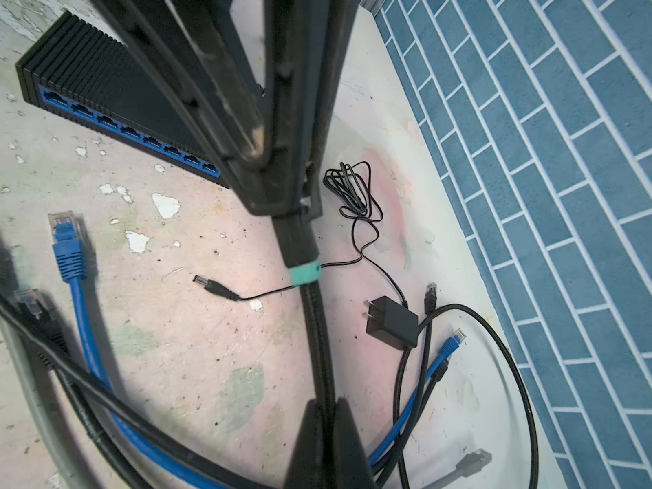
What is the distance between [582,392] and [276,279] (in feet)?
1.54

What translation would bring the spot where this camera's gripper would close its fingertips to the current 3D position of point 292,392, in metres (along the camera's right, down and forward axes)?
(-0.025, 0.057, 0.124)

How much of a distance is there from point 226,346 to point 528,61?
0.57 meters

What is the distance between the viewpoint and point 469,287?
43.4 centimetres

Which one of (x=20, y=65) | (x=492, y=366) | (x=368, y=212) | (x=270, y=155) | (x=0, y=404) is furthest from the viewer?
(x=492, y=366)

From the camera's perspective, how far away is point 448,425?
0.30 m

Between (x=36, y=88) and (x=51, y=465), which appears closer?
(x=51, y=465)

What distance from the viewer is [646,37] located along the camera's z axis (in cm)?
34.7

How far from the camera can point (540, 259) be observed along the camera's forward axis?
430 millimetres

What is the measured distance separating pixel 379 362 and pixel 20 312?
0.27m

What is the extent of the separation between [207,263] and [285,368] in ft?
0.33

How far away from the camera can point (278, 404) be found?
20.6 cm

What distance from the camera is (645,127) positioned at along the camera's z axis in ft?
1.14

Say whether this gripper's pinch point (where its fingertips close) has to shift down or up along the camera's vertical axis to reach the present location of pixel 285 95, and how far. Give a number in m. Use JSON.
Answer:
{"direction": "up", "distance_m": 0.084}

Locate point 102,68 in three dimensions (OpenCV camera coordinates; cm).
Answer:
(-16.2, -11.9, 20.4)

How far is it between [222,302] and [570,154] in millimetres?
497

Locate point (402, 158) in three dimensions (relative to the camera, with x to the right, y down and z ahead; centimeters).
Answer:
(12.8, -13.2, 46.7)

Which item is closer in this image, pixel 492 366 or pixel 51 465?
pixel 51 465

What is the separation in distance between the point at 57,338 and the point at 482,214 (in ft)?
1.85

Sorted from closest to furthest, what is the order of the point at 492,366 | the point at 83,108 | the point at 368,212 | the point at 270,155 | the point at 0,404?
the point at 270,155
the point at 0,404
the point at 83,108
the point at 368,212
the point at 492,366

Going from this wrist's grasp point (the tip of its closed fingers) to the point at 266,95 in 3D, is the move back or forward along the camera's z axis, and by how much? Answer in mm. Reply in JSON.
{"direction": "back", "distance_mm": 33}

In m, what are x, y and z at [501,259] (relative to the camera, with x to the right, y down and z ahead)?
(0.301, 0.025, 0.476)

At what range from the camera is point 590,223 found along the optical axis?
0.38 m

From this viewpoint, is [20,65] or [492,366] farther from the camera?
[492,366]

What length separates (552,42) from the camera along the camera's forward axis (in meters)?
0.42

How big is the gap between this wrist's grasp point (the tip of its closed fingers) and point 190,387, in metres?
0.13

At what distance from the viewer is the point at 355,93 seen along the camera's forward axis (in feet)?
1.52
